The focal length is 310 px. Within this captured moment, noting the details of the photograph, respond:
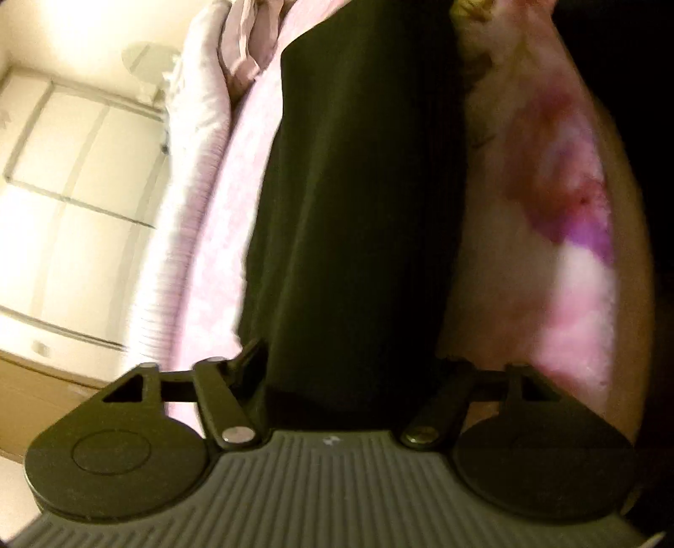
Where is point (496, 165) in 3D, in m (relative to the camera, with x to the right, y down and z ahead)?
(0.087, -0.055, 0.145)

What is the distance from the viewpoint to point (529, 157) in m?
0.131

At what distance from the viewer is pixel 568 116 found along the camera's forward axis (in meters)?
0.115

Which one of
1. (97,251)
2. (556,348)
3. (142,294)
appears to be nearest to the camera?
(556,348)

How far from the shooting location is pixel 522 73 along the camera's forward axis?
139 mm

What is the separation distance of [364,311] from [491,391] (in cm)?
4.7

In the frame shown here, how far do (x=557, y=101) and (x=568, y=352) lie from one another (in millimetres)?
129

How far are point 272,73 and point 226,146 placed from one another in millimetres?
259

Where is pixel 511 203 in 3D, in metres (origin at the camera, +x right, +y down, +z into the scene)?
(0.088, -0.033, 0.136)

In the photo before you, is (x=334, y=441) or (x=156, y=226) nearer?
(x=334, y=441)

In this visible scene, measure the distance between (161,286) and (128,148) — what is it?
181.3 centimetres

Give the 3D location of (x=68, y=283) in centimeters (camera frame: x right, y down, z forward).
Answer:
(-178.4, 8.9, 157.7)

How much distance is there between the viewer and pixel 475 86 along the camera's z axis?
0.161 metres

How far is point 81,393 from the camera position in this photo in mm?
1531

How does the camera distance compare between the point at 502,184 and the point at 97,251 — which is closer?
the point at 502,184

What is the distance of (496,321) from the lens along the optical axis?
129mm

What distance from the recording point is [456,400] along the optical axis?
0.238 feet

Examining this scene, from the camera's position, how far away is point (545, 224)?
0.119m

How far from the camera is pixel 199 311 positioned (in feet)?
1.825

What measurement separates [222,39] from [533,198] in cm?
115.1

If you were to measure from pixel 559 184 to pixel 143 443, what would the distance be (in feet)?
0.584

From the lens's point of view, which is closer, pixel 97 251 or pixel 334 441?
pixel 334 441

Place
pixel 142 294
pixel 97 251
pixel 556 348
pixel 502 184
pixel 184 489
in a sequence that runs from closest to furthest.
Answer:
pixel 184 489 < pixel 556 348 < pixel 502 184 < pixel 142 294 < pixel 97 251
